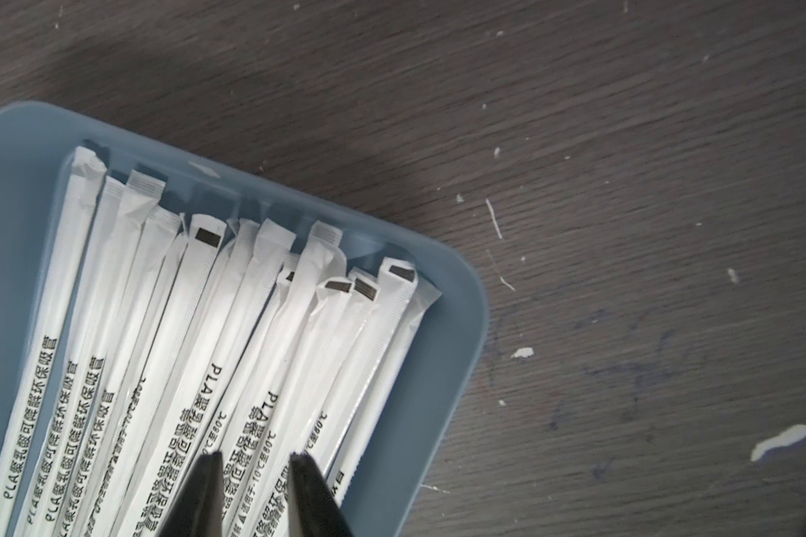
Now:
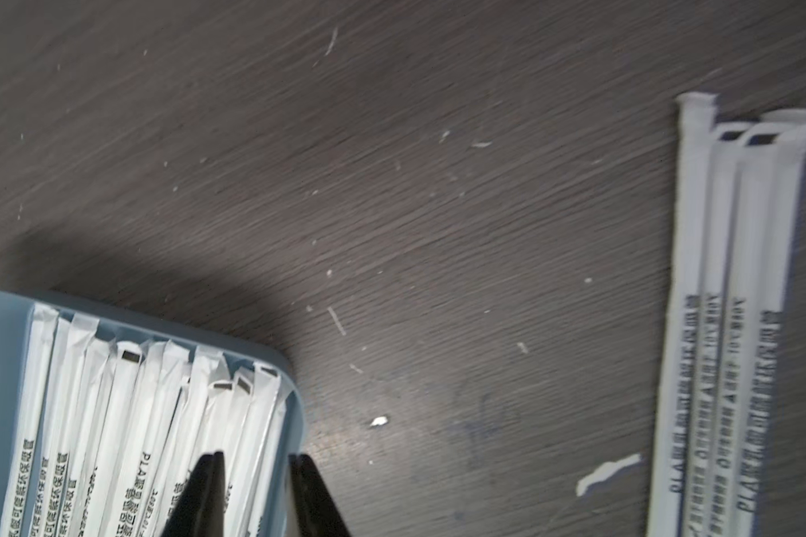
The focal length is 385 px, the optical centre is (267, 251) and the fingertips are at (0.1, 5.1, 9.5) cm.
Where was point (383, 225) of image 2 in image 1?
[586, 91]
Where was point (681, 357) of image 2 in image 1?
out of view
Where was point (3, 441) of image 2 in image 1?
[16, 333]
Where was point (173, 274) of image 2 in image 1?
[277, 132]
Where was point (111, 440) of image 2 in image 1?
[168, 345]
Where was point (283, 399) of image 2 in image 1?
[422, 309]
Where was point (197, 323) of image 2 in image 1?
[310, 194]
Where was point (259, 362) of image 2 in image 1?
[391, 258]
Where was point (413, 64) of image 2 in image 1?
out of view
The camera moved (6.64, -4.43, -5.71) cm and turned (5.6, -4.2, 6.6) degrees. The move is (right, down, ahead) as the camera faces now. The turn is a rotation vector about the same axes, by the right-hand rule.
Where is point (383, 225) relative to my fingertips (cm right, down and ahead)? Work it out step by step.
Same point in image 1: (586, 91)
Lens distortion: small
With the camera's turn undone = (586, 91) rotated by (-5.6, 4.2, -6.6) degrees = (603, 87)
Parallax in x = 603 − 383 = 220 px
Pixels from centre = 603 − 267 = 336 px
Depth = (focal length × move right − pixels from centre × move ahead) ÷ parallax = (385 × 6.64 − 336 × (-5.71)) ÷ 220 = (2556.4 − (-1918.56)) ÷ 220 = 4474.96 ÷ 220 = 20.3 cm
Right of the camera = (x − centre x) × depth ÷ focal length = (383 − 267) × 20.3 ÷ 385 = 6.1 cm
Down from the camera = (y − centre y) × depth ÷ focal length = (225 − 251) × 20.3 ÷ 385 = -1.4 cm
Offset = (right, down, depth) − fingertips = (6.1, -1.4, 20.3) − (0.1, 5.1, 9.5) = (6.0, -6.5, 10.8) cm
Between the fingers? no
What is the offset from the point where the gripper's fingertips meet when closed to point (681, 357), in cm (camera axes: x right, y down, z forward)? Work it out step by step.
Same point in image 1: out of view, so can't triangulate
Depth ≈ 18.0 cm
Right of the camera ≈ 19.4 cm
Down from the camera ≈ 4.6 cm
Offset = (right, down, depth) − fingertips = (19.4, 4.6, 18.0) − (0.1, 5.1, 9.5) = (19.3, -0.5, 8.5) cm
Between the fingers? no
